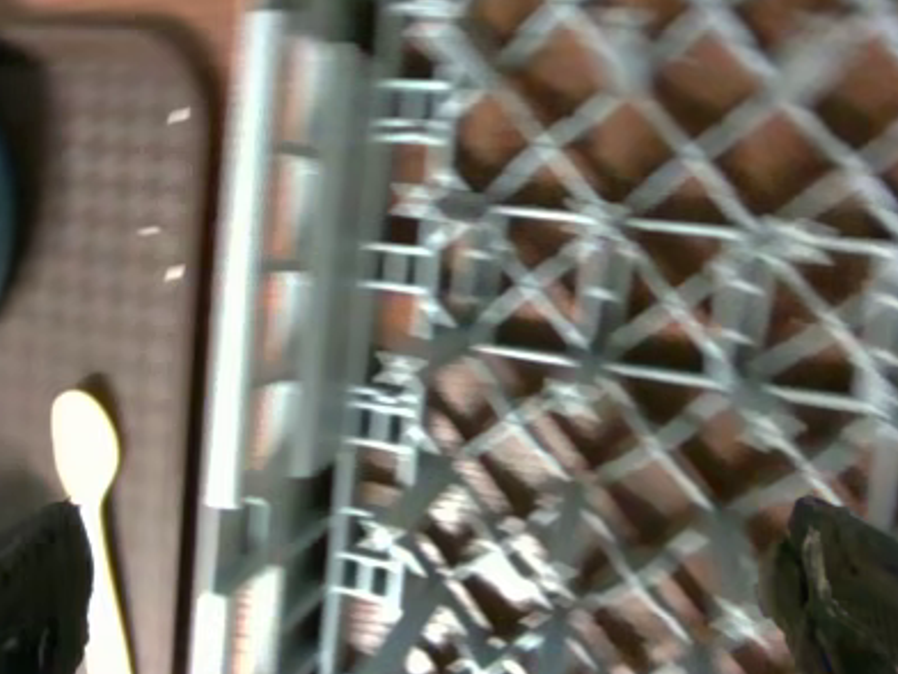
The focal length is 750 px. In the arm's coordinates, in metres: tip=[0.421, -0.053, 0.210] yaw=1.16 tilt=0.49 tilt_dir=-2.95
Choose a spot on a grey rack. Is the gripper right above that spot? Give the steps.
Grey rack: pixel (344, 620)
Going straight down, the gripper lands at: (572, 368)
Offset right in the image ≈ -0.100 m
Offset up in the image ≈ -0.119 m
Image right, in the arm's axes = (cos(yaw), sin(yaw)) = (cos(1.16), sin(1.16)) = (0.399, 0.917)
Image up, in the arm's axes = (-sin(yaw), cos(yaw)) = (-0.917, 0.399)
Move = offset right · image right + offset up · image up = -0.100 · (0.399, 0.917) + (-0.119) · (-0.917, 0.399) = (0.069, -0.139) m
Goal = tip + move = (0.421, -0.053) + (0.069, -0.139) = (0.490, -0.192) m
Distance to move = √(0.069² + (-0.139)²) = 0.155 m
Lined up (within 0.02 m)? 0.155 ≥ 0.02, so no
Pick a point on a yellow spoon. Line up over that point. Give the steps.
Yellow spoon: pixel (85, 436)
Going straight down, the gripper lands at: (572, 368)
Offset right in the image ≈ -0.234 m
Offset up in the image ≈ -0.045 m
Image right, in the arm's axes = (cos(yaw), sin(yaw)) = (cos(1.16), sin(1.16)) = (0.399, 0.917)
Image up, in the arm's axes = (-sin(yaw), cos(yaw)) = (-0.917, 0.399)
Move = offset right · image right + offset up · image up = -0.234 · (0.399, 0.917) + (-0.045) · (-0.917, 0.399) = (-0.052, -0.233) m
Goal = tip + move = (0.421, -0.053) + (-0.052, -0.233) = (0.369, -0.286) m
Distance to move = √((-0.052)² + (-0.233)²) = 0.239 m
Lined up to begin with (within 0.02 m)? 0.239 ≥ 0.02, so no
